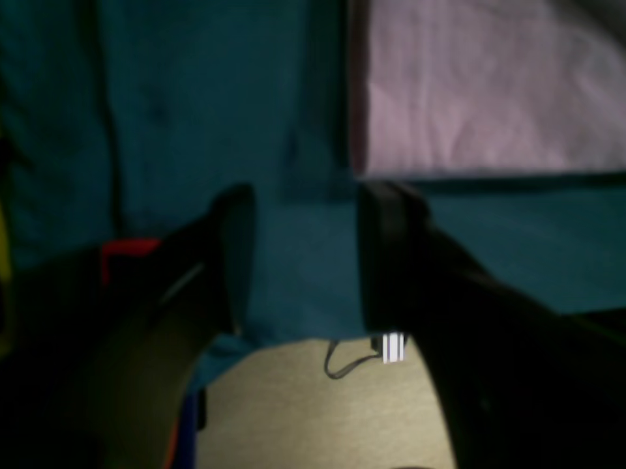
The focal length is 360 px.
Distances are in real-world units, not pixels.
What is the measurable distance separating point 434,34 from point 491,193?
2.99 inches

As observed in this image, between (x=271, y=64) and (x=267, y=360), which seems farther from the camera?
(x=267, y=360)

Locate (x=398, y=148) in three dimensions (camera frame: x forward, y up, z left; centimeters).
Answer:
(15.7, 3.8, -3.8)

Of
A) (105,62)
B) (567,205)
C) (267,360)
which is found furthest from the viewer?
(267,360)

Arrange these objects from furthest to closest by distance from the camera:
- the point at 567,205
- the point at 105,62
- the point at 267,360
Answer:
the point at 267,360, the point at 567,205, the point at 105,62

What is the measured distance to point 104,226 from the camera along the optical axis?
144mm

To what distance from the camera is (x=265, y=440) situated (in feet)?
3.538

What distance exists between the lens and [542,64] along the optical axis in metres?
0.159

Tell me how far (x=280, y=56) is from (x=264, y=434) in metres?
1.162

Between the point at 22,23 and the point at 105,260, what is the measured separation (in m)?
0.090

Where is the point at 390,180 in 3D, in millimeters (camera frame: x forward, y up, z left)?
(158, 24, -35)

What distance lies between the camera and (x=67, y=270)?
0.144 meters

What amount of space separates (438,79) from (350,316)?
11.4 centimetres

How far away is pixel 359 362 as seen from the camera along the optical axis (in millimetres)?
1078

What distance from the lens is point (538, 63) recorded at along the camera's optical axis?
158mm

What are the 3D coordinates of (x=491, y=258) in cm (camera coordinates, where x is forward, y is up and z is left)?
(17.5, -1.2, -8.9)

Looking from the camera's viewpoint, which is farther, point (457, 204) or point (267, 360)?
point (267, 360)

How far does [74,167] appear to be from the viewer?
0.138m

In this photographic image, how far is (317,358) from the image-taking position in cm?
105.3

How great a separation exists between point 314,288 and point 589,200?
5.75 inches

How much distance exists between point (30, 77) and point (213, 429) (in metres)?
1.128

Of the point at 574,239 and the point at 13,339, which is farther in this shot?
the point at 574,239

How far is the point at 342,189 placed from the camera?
0.157 metres
